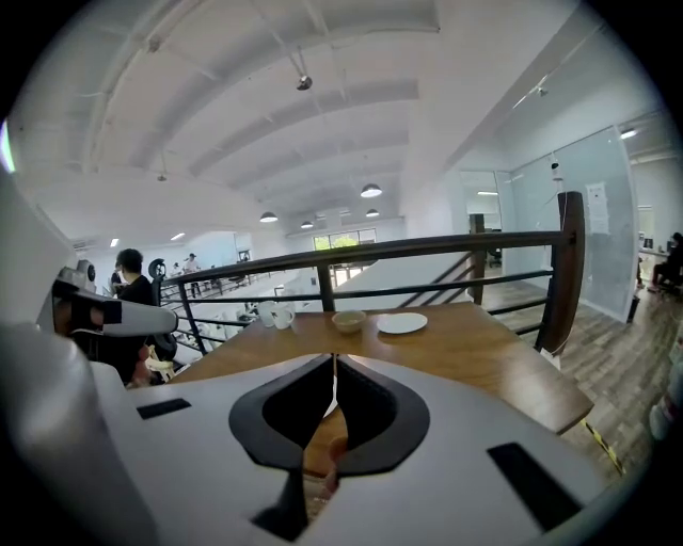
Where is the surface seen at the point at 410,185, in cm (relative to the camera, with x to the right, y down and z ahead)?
(181.6, -231.0, 365.9)

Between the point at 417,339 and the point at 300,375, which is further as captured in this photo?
the point at 417,339

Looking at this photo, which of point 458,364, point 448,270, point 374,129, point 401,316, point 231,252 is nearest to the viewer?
point 458,364

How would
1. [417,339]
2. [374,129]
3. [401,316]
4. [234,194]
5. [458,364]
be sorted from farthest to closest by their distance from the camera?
[234,194], [374,129], [401,316], [417,339], [458,364]

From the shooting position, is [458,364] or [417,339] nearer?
[458,364]

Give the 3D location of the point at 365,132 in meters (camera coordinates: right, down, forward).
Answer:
(0.545, -2.984, 2.738)

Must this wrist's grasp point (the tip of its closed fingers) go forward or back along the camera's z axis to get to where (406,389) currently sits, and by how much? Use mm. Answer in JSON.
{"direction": "back", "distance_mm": 44}

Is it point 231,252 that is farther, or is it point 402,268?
point 231,252

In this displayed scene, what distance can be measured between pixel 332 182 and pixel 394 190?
6.402 ft

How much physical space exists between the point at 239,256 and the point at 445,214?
5583 millimetres

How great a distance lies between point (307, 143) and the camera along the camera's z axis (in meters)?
2.860

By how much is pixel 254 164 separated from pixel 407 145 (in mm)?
3613

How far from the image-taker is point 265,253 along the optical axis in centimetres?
497.6

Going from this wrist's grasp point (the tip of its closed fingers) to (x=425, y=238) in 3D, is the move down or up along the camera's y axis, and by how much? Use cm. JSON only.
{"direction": "up", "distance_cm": 21.6}

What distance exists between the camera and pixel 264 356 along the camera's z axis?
445 millimetres

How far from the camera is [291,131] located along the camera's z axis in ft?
8.153

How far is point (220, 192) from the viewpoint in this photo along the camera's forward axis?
346.0 cm

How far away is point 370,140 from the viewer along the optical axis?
116.01 inches

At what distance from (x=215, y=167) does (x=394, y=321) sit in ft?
15.201

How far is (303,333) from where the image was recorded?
1.877 feet

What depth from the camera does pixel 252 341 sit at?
53.7 cm

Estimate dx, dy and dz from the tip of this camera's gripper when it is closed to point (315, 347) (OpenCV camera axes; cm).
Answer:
(-6.8, 17.2, 37.0)

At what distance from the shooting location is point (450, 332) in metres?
0.426

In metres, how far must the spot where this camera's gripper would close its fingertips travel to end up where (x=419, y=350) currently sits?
0.385

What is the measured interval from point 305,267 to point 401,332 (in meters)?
0.532

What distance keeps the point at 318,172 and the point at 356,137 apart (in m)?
1.365

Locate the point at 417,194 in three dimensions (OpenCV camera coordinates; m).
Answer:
(1.976, -2.031, 3.623)
